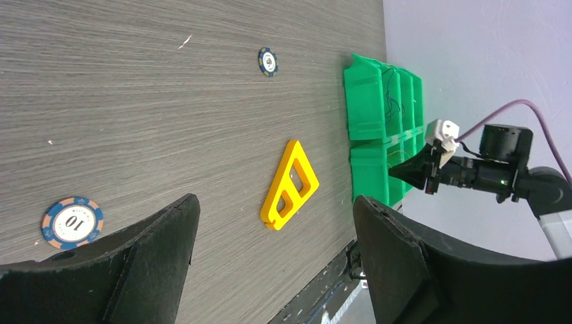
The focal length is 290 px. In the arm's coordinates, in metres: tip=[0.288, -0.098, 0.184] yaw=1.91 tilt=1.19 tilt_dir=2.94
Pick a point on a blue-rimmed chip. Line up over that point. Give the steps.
Blue-rimmed chip: pixel (72, 223)
Going straight down, the gripper lands at: (124, 189)
Error right in the picture ≈ -0.039 m
Error up in the picture ≈ -0.024 m
Picture right, in the arm's axes = (cos(yaw), sin(yaw)) = (cos(1.91), sin(1.91)) = (-0.333, 0.943)
Picture up, in the arm's axes = (-sin(yaw), cos(yaw)) = (-0.943, -0.333)
Move = error right * picture right + error up * picture up = -0.039 * (-0.333, 0.943) + (-0.024) * (-0.943, -0.333) = (0.036, -0.029) m
New position = tip + move = (0.288, -0.098) + (0.036, -0.029) = (0.324, -0.127) m
Length of the move = sqrt(0.036^2 + (-0.029)^2) = 0.046 m
Lined up before moving (within 0.02 m)? 0.046 >= 0.02, so no
